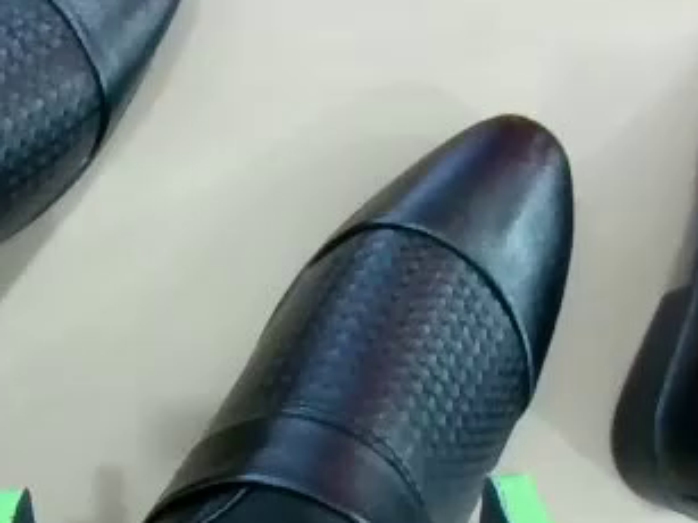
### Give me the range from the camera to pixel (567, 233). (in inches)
10.7 inches

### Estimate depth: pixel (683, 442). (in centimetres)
25.9 centimetres

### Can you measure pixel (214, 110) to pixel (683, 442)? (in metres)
0.193 metres

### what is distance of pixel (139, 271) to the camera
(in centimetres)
25.8 centimetres

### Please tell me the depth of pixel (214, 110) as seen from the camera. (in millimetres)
273 millimetres

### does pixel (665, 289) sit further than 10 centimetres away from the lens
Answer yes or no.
yes

